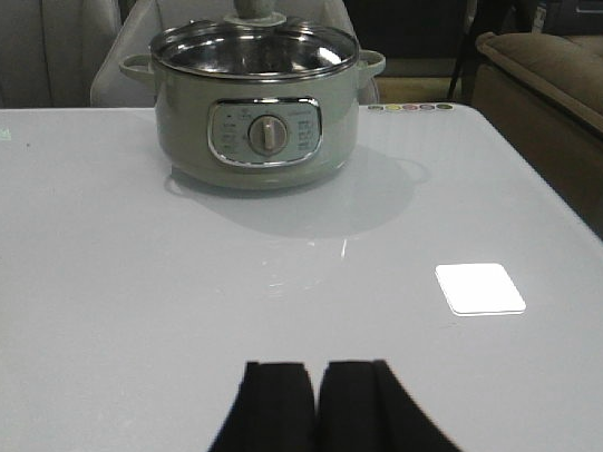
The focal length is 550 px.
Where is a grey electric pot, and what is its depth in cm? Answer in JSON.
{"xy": [259, 105], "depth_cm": 55.2}
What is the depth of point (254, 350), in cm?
42.7
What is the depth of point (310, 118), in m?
0.58
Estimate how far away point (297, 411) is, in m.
0.10
